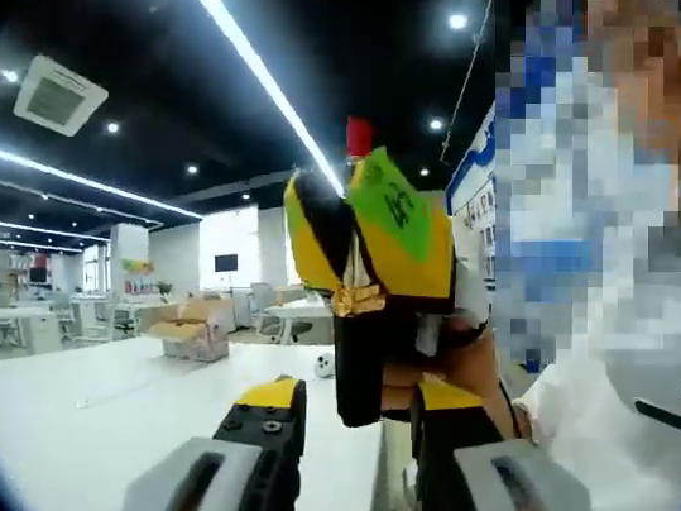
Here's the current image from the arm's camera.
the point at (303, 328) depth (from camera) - 277 cm
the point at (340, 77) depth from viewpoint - 231 cm
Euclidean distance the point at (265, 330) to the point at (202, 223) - 399 cm
